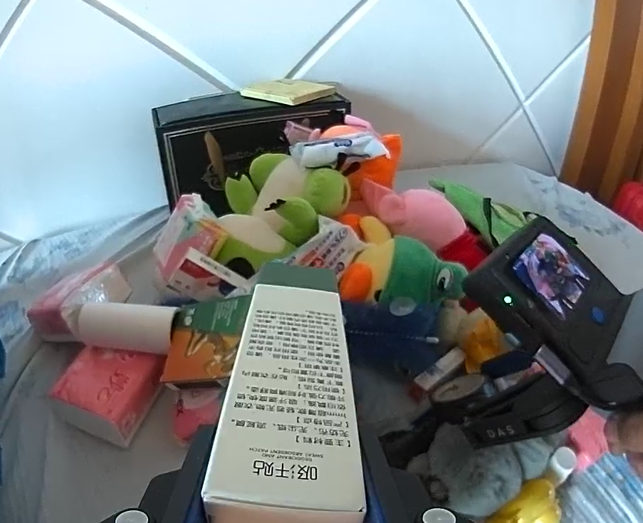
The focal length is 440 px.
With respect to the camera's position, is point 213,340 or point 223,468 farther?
point 213,340

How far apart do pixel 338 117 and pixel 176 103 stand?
0.25 metres

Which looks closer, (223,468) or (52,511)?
(223,468)

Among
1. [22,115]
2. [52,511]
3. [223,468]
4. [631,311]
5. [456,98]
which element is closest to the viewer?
[223,468]

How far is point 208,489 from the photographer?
0.265 feet

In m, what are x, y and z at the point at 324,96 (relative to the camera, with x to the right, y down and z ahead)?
(0.007, -0.246, 0.625)

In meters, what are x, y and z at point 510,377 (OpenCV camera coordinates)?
(0.159, 0.092, 0.334)

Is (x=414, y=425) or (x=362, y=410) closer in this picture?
(x=414, y=425)

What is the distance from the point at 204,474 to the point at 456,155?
0.93 meters

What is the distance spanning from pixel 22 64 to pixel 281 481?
0.70 meters

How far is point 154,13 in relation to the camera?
0.55 m

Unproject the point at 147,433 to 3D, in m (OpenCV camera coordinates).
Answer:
(-0.167, 0.162, 0.376)

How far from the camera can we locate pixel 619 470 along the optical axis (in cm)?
34.7

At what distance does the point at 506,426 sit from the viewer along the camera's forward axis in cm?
23.3

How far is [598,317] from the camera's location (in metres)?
0.21

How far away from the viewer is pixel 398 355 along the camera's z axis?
0.39m

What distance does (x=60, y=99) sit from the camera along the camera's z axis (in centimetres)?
56.1

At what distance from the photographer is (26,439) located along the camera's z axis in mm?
350

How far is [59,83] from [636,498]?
0.92 m

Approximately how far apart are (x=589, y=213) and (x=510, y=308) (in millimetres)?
721

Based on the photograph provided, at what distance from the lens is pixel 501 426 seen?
0.774 ft

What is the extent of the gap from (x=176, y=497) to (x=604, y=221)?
922 mm

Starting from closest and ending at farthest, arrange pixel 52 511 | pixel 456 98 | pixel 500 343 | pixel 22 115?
1. pixel 52 511
2. pixel 500 343
3. pixel 22 115
4. pixel 456 98
